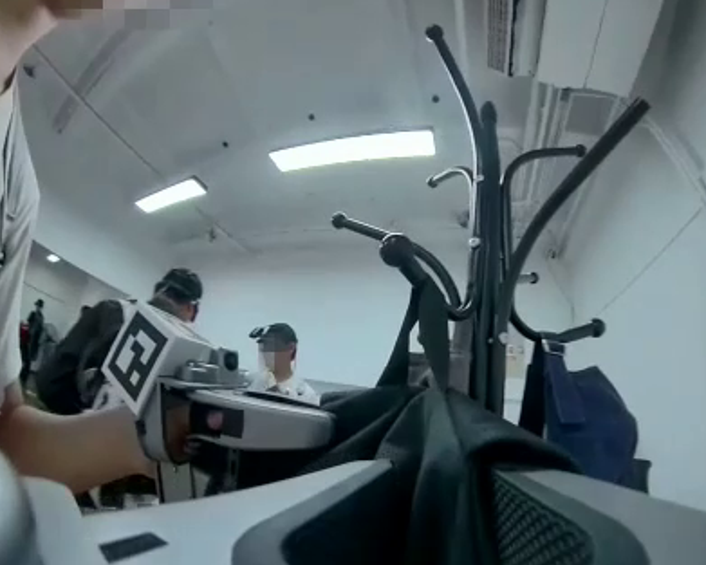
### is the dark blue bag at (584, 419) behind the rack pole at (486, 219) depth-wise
no

